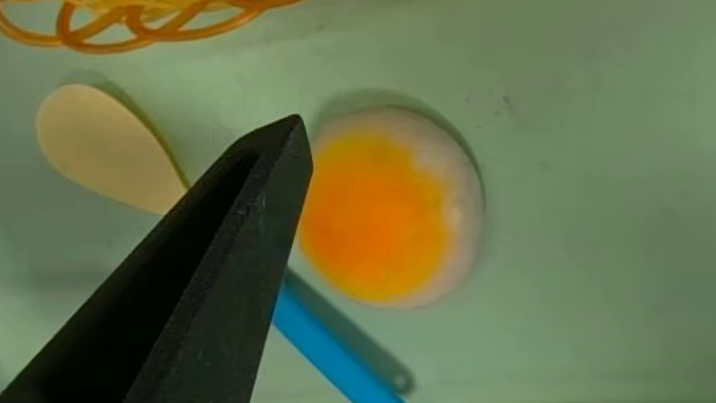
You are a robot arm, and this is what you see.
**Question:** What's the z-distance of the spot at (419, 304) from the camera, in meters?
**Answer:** 0.298 m

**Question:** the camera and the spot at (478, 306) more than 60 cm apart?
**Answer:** No

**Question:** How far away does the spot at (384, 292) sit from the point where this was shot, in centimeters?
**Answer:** 29.0 cm

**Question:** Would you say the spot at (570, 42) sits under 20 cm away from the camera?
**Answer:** No

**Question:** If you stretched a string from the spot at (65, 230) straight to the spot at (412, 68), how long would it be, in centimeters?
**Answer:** 17.6 cm

